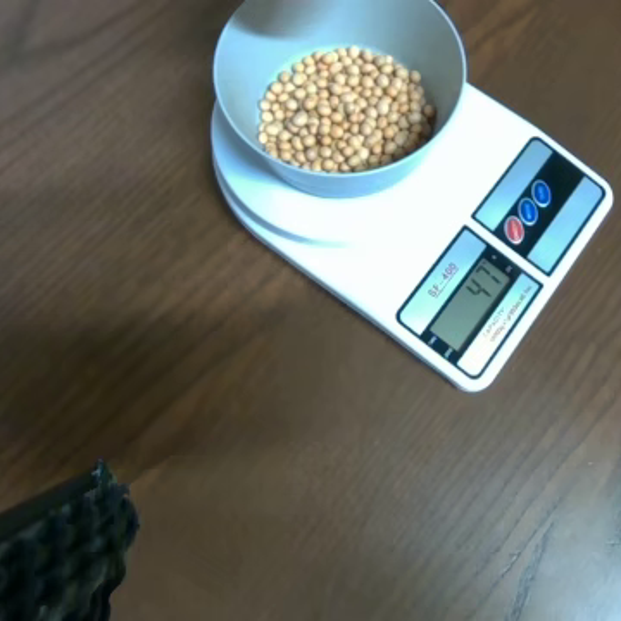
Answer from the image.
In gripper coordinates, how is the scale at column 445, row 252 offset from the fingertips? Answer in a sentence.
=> The fingertips will meet the scale at column 445, row 252 after a gripper-frame move of 0.027 m right, 0.035 m down and 0.221 m forward.
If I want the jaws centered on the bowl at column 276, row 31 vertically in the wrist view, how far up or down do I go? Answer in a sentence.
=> It's 0.075 m up.
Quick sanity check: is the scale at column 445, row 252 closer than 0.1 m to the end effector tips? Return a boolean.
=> false
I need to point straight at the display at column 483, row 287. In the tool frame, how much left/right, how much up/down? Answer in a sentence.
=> It's 0.048 m right and 0.052 m down in the gripper's frame.
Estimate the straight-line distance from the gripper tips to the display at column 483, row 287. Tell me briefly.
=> Approximately 0.223 m.
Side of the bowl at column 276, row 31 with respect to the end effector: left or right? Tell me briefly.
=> Left!
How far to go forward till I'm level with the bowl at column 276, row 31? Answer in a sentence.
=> The bowl at column 276, row 31 is 0.258 m ahead.
